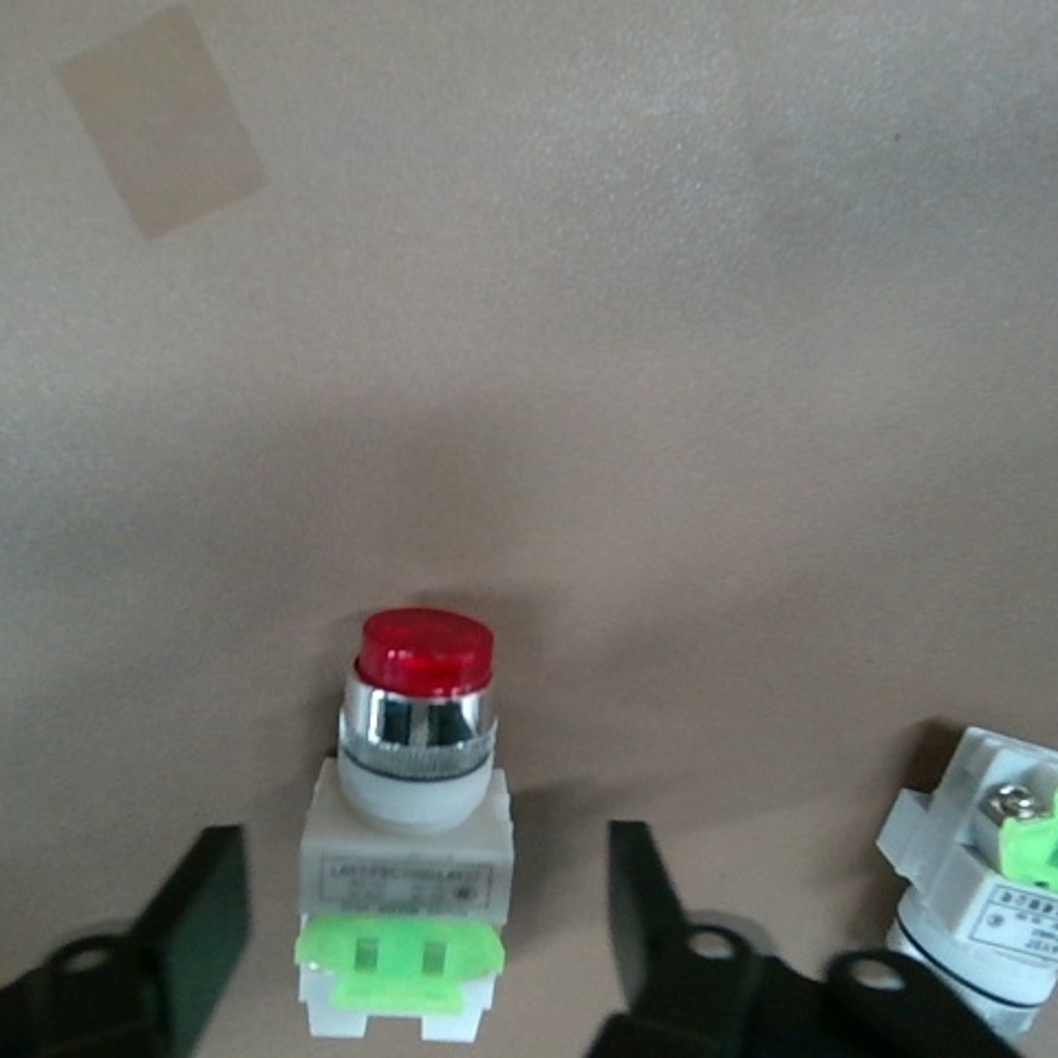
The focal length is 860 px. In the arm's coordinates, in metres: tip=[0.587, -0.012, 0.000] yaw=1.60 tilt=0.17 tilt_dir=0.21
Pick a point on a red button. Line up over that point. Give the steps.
Red button: at (408, 849)
Spot straight below the gripper: (429, 861)
Error right in the picture ≈ -0.003 m
Error up in the picture ≈ 0.014 m
Picture right, in the arm's axes = (cos(yaw), sin(yaw)) = (cos(1.60), sin(1.60)) = (-0.029, 1.000)
Picture up, in the arm's axes = (-sin(yaw), cos(yaw)) = (-1.000, -0.029)
Move = error right × picture right + error up × picture up = -0.003 × (-0.029, 1.000) + 0.014 × (-1.000, -0.029) = (-0.014, -0.003) m
New position = tip + move = (0.587, -0.012) + (-0.014, -0.003) = (0.573, -0.015) m
Length of the move = √((-0.014)² + (-0.003)²) = 0.014 m
Lined up to begin with (within 0.02 m)? 0.014 < 0.02, so yes
